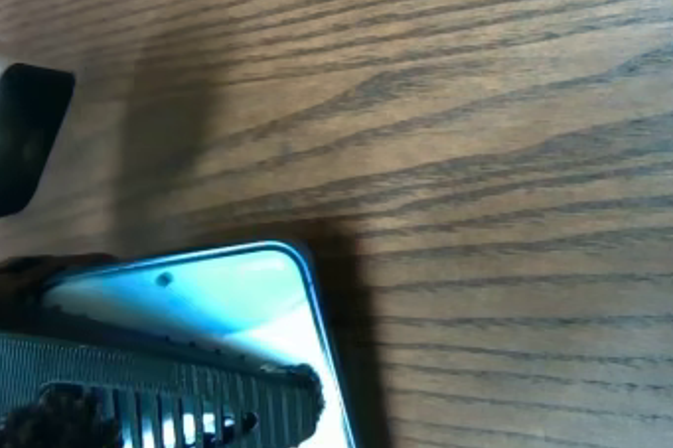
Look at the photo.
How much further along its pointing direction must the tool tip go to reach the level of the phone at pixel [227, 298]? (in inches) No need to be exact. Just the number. 3
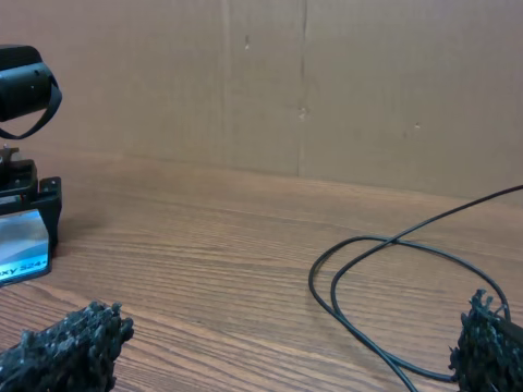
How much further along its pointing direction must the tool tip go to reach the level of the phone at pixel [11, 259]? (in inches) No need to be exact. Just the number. 10
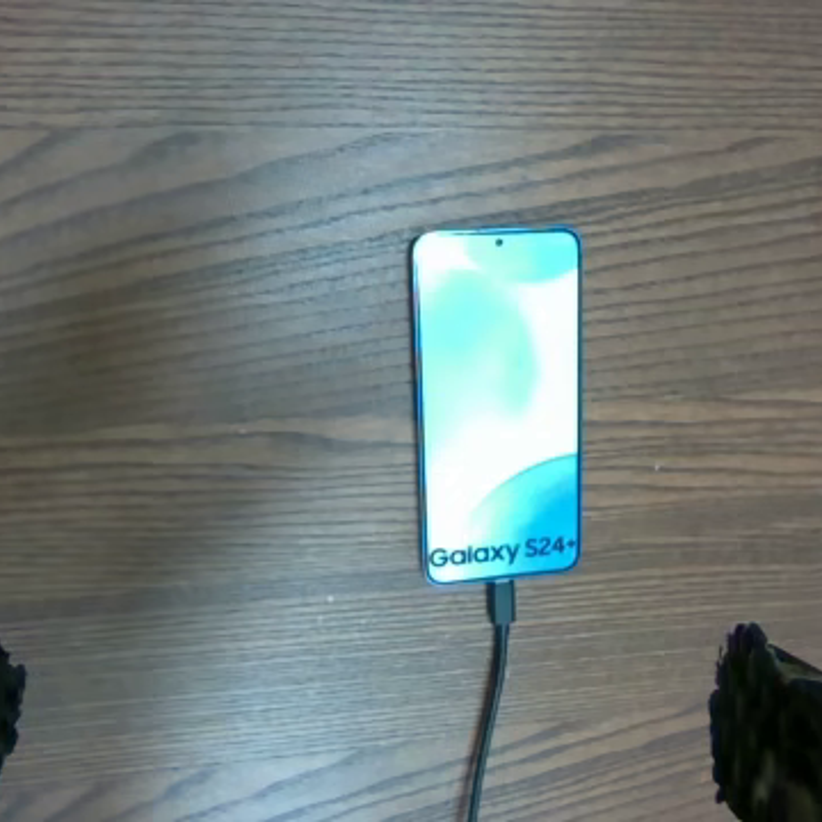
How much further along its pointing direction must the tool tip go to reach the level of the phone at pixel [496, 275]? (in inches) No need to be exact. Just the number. 10
